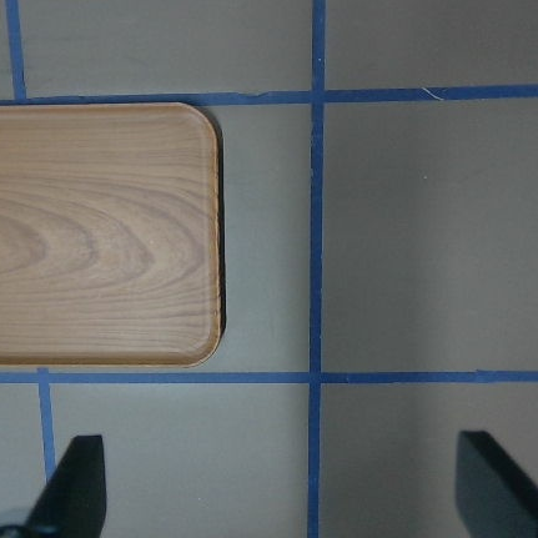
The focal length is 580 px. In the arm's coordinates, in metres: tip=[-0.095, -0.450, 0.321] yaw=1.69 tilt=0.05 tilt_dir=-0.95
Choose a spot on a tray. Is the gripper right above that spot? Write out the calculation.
Tray: at (46, 232)
Spot straight below the gripper: (265, 254)
Offset right in the image ≈ -0.187 m
Offset up in the image ≈ 0.022 m
Image right, in the arm's axes = (cos(yaw), sin(yaw)) = (cos(1.69), sin(1.69)) = (-0.119, 0.993)
Image up, in the arm's axes = (-sin(yaw), cos(yaw)) = (-0.993, -0.119)
Move = offset right × image right + offset up × image up = -0.187 × (-0.119, 0.993) + 0.022 × (-0.993, -0.119) = (0.000, -0.188) m
Goal = tip + move = (-0.095, -0.450) + (0.000, -0.188) = (-0.095, -0.638) m
Length of the move = √(0.000² + (-0.188)²) = 0.188 m
Lined up (within 0.02 m)? 0.188 ≥ 0.02, so no
